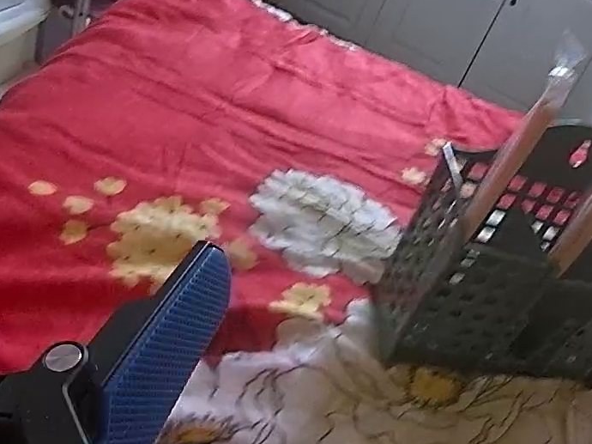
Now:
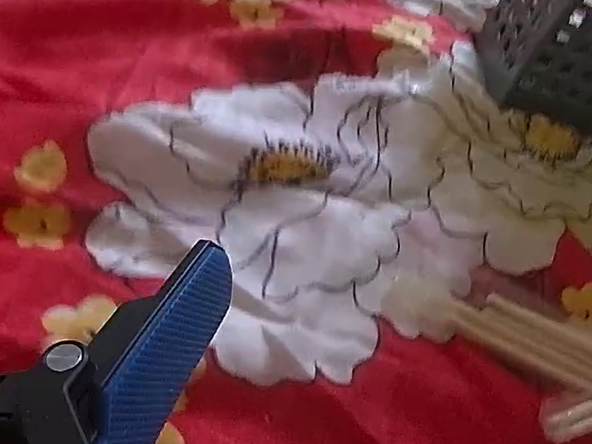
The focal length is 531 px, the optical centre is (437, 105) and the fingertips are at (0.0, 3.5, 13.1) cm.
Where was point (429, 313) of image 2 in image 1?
out of view
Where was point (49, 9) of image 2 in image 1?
[2, 286]
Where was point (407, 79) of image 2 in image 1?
[298, 351]
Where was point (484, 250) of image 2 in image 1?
out of view
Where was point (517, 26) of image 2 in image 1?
[400, 291]
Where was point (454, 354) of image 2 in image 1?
out of view
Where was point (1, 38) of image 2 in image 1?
out of view
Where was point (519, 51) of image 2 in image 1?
[400, 315]
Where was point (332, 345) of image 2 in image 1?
out of view
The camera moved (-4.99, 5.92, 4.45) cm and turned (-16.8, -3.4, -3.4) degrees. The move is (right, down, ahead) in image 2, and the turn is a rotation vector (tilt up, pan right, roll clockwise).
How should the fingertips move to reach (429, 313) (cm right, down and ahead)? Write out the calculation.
Same point in image 1: out of view, so can't triangulate
Depth ≈ 17.5 cm
Right of the camera ≈ -0.3 cm
Down from the camera ≈ 7.2 cm
From the fingertips = (right, down, depth) − fingertips = (-0.3, 7.2, 17.5) − (0.0, 3.5, 13.1) = (-0.3, 3.7, 4.4) cm
Would closing now pinch that exact spot? no
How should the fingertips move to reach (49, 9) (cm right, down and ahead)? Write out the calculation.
Same point in image 1: (2, 286)
Lens distortion: too large to triangulate
Depth ≈ 17.7 cm
Right of the camera ≈ -16.4 cm
Down from the camera ≈ -4.0 cm
From the fingertips = (right, down, depth) − fingertips = (-16.4, -4.0, 17.7) − (0.0, 3.5, 13.1) = (-16.4, -7.5, 4.6) cm
Would closing now pinch that exact spot? no
